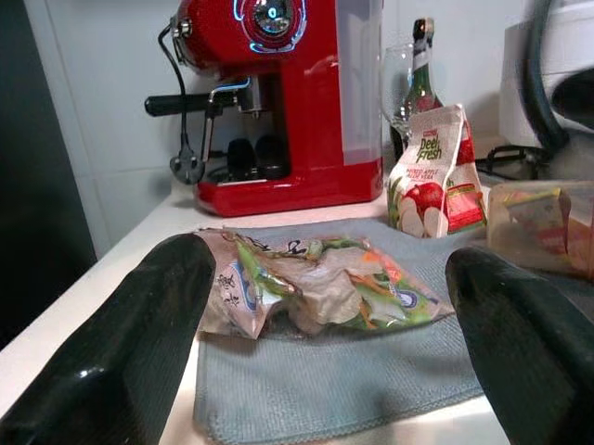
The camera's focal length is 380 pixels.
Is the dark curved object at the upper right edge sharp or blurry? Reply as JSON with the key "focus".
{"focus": "blurry"}
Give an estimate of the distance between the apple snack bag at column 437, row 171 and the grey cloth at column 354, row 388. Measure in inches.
About 9.1 inches, straight-line.
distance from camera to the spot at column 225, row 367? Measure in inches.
The spot at column 225, row 367 sits about 7.4 inches away.
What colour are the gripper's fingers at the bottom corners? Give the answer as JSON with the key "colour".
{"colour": "black"}
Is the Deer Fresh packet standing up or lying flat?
The Deer Fresh packet is standing upright.
